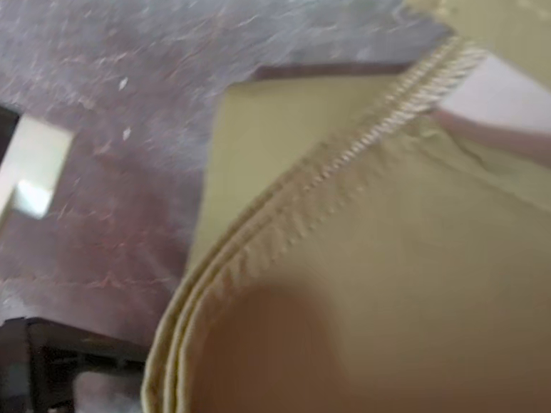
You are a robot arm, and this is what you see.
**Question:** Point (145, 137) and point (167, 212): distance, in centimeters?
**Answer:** 4.3 cm

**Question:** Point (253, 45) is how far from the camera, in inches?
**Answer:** 9.1 in

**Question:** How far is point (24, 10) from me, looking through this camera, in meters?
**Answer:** 0.303 m

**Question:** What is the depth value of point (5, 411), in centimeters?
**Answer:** 12.5 cm

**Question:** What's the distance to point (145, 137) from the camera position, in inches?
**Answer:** 9.7 in

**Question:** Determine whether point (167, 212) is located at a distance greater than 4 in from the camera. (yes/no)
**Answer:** Yes

